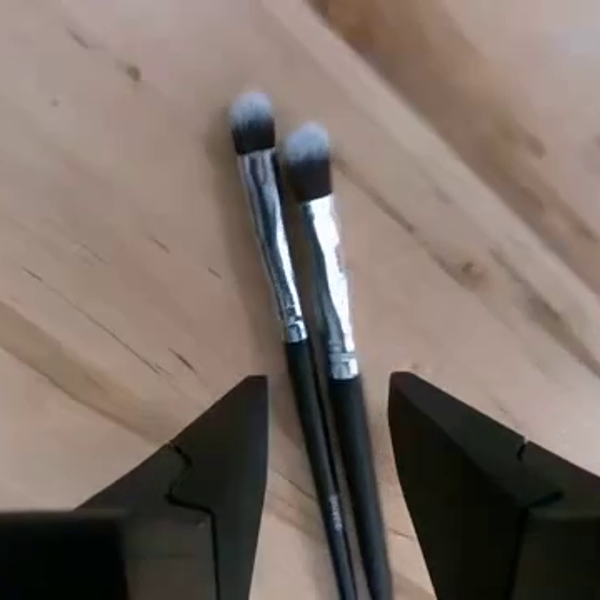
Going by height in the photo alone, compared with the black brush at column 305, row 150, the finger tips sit lower.
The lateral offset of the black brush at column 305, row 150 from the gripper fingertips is 0.6 cm left.
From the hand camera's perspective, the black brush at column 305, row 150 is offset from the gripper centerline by 4.6 cm up.
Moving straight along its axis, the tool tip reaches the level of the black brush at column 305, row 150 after 1.3 cm.
